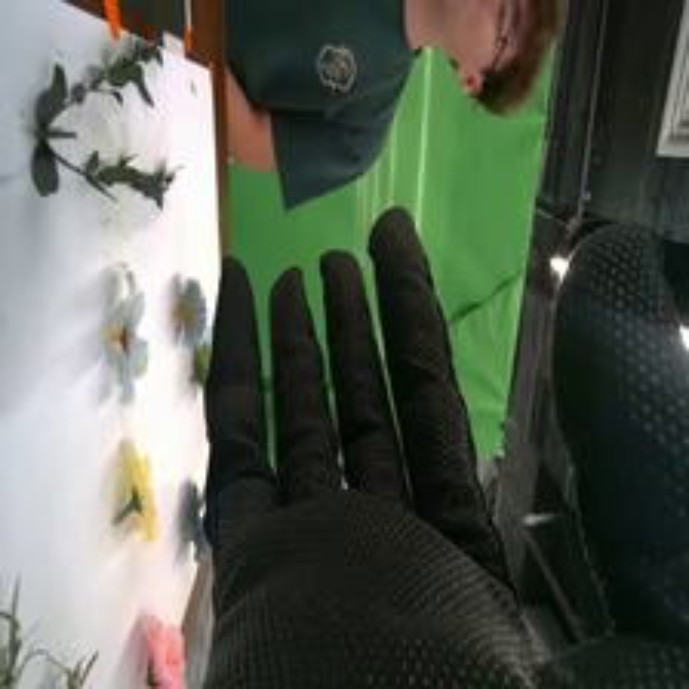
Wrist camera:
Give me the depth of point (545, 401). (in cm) 275.7 centimeters
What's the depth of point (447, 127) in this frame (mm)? 1393 millimeters
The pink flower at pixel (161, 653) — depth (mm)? 252 millimeters
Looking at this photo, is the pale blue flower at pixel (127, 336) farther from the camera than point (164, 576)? no
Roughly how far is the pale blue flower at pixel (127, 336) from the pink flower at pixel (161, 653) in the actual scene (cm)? 13.5 centimeters
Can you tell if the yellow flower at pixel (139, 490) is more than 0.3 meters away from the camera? no
